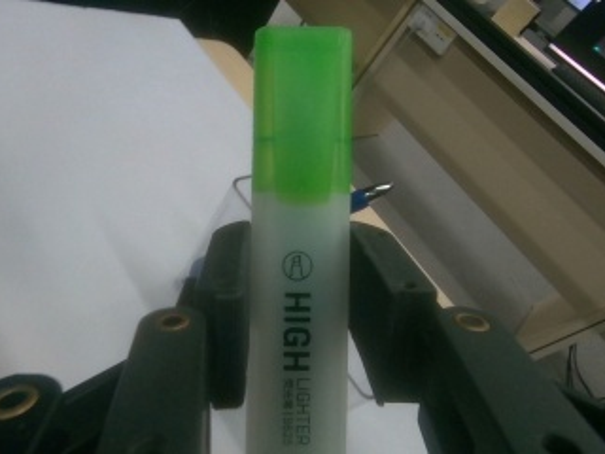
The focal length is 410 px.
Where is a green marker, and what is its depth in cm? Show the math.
Location: (303, 55)
Endpoints: (253, 239), (349, 241)
Apparent size = √((349 - 253)² + (241 - 239)²) = 96 px
True size ≈ 1.9 cm
Depth = focal length × true size / apparent size = 410 × 1.9 / 96 = 8.1 cm
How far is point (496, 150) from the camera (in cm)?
139.8
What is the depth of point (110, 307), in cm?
25.0
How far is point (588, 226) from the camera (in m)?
1.27
